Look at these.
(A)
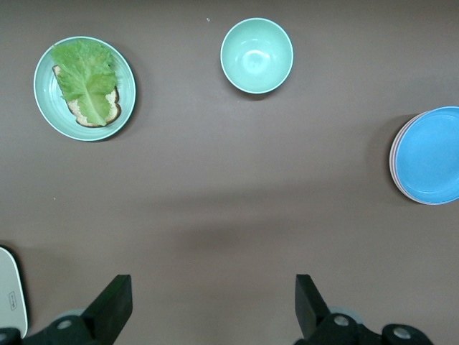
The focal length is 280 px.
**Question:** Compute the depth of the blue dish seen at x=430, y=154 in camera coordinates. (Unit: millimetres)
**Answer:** 582mm

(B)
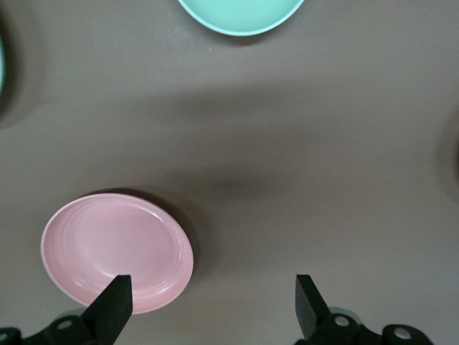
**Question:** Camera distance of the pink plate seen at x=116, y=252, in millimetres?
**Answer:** 395mm

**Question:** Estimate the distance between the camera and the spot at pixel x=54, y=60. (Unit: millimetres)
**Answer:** 301mm

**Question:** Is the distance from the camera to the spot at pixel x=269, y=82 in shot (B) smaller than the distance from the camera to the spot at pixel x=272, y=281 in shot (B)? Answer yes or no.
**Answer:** Yes

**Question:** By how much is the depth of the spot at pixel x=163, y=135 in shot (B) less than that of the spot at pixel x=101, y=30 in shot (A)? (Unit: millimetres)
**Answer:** 213mm

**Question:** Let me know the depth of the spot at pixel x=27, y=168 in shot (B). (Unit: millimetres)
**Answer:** 346mm

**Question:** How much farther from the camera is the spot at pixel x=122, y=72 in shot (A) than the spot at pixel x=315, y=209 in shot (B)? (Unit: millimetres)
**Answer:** 166mm

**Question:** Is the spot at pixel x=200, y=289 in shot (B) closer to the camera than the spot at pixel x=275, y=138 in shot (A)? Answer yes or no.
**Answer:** Yes

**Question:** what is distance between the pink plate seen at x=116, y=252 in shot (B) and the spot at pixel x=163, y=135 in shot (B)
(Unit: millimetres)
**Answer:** 187mm

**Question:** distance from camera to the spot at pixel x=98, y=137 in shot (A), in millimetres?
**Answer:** 563mm

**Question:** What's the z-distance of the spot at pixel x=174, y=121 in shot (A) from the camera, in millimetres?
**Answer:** 576mm

